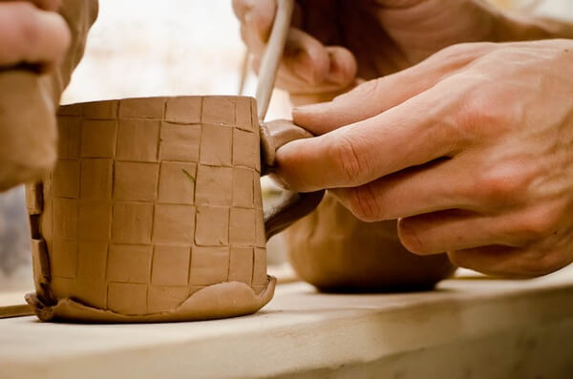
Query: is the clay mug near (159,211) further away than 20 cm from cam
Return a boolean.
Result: True
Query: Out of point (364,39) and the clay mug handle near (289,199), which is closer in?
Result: The clay mug handle near (289,199).
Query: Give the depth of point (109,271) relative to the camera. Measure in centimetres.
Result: Roughly 34.1 cm.
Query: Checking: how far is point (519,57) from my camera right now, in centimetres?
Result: Roughly 37.7 cm.
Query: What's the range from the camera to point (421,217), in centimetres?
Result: Roughly 38.6 cm.
